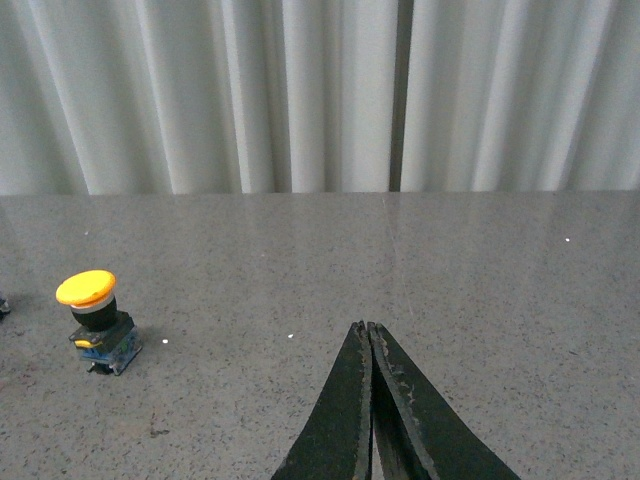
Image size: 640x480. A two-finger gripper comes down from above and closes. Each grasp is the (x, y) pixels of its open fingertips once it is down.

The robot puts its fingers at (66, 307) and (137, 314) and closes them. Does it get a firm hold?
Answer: Yes

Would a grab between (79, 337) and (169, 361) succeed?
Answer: No

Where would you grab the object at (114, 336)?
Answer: [[63, 352], [126, 285]]

